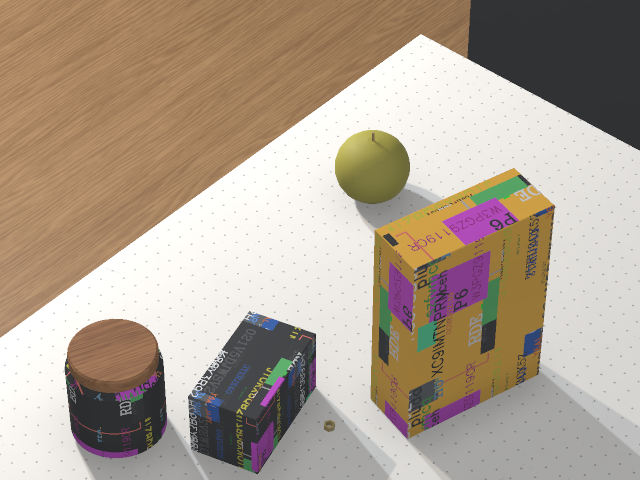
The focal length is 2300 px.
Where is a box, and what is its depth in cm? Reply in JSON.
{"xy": [252, 392], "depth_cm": 205.0}
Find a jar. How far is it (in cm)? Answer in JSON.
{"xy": [116, 388], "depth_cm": 202.4}
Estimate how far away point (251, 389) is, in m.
2.05
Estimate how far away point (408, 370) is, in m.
2.05
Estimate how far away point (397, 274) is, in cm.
199.0
